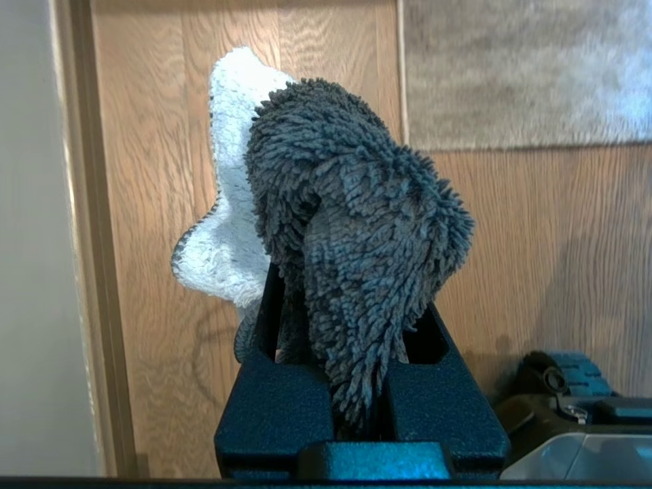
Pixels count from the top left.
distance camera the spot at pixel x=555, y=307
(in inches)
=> Estimated at 25.3 inches.
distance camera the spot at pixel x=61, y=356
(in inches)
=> Estimated at 19.0 inches.
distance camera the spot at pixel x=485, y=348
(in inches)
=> Estimated at 25.3 inches.
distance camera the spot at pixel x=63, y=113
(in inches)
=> Estimated at 19.7 inches.
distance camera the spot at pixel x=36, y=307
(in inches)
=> Estimated at 17.3 inches.
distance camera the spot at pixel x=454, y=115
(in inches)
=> Estimated at 23.5 inches.
